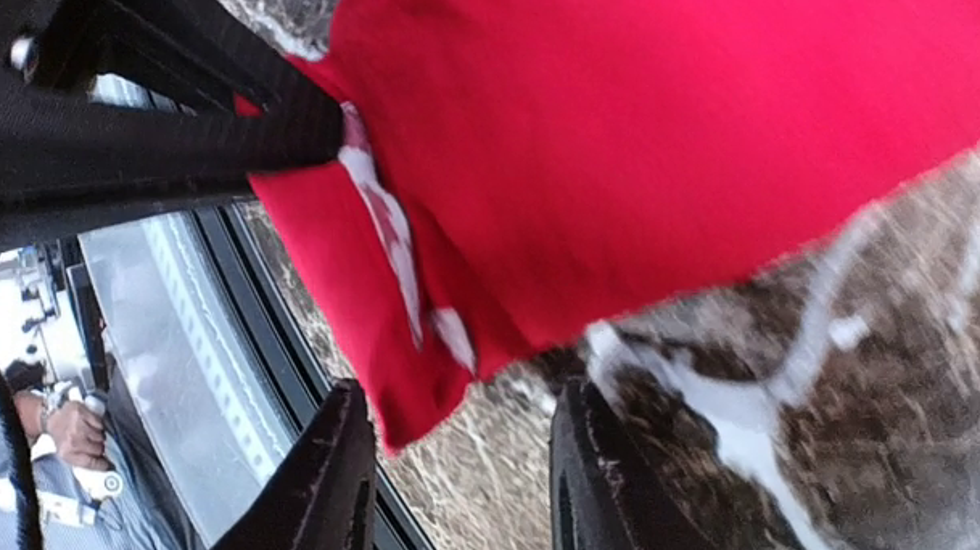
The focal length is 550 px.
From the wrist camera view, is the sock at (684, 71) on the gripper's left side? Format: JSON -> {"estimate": false}
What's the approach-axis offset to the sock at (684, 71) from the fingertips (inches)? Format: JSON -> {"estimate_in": 0.7}
